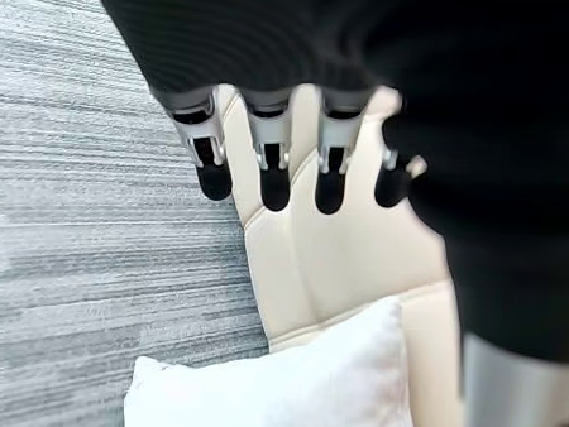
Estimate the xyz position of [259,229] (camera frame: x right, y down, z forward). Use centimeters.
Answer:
(-3.8, 2.6, 64.0)

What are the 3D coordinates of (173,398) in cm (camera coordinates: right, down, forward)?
(-12.9, 21.7, 46.0)

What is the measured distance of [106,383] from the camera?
0.554 m

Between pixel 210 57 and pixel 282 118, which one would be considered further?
pixel 282 118

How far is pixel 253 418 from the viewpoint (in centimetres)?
35.6

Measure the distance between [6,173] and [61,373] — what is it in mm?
296

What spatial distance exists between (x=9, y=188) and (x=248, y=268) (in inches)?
13.78

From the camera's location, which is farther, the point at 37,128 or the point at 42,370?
the point at 37,128

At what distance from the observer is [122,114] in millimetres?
755

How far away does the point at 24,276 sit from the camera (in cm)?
58.0

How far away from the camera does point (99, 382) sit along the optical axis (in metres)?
0.552

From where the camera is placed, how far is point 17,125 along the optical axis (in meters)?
0.675

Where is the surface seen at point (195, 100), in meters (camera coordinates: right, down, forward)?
(-0.021, -0.026, 0.103)

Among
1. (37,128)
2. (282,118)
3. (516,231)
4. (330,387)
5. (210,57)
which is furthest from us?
(37,128)

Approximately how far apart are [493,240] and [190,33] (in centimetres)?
6.2

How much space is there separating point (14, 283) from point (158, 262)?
0.593 ft

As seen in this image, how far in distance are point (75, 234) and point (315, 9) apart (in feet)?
2.122

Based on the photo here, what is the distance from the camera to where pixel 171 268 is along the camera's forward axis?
2.176ft

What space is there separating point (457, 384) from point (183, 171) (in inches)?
22.89

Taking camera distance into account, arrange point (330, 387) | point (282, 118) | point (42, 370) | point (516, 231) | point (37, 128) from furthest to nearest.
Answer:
point (37, 128), point (42, 370), point (330, 387), point (282, 118), point (516, 231)

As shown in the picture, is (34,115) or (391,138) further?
(34,115)

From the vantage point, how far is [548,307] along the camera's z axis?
0.056 metres

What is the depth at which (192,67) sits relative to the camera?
86mm
